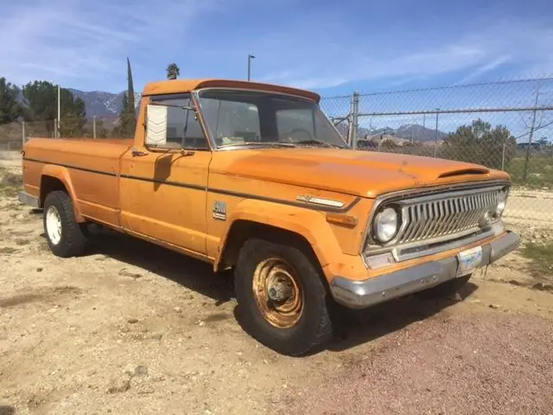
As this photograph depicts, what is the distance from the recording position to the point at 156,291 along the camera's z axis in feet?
16.8

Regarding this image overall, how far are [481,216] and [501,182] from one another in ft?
1.21

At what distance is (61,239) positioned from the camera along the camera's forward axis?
246 inches

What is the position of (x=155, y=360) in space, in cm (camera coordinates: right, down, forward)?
(-84, 107, 360)

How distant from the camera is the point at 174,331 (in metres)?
4.12

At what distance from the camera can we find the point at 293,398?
3123 millimetres

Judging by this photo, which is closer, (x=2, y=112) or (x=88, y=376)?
(x=88, y=376)

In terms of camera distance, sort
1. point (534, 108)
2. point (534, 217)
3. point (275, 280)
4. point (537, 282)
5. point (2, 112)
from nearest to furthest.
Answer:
1. point (275, 280)
2. point (537, 282)
3. point (534, 108)
4. point (534, 217)
5. point (2, 112)

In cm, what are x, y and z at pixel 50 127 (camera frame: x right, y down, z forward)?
(-1237, -437, 2834)

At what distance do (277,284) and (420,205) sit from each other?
1.14 m

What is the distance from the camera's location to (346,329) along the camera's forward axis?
415 centimetres

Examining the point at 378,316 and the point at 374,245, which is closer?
the point at 374,245

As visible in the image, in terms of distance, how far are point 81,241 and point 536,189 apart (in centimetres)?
1305

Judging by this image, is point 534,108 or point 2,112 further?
point 2,112

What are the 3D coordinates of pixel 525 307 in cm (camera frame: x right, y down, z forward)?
(228, 91, 474)

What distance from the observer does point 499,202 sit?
4.43 m

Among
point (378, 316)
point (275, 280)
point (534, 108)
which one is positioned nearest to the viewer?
point (275, 280)

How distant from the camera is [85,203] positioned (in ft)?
19.0

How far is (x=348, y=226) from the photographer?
3.13 metres

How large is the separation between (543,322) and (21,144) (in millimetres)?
30567

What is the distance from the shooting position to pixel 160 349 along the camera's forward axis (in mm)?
3785

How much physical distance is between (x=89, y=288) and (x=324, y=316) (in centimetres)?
285

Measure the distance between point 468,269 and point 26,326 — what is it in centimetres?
347
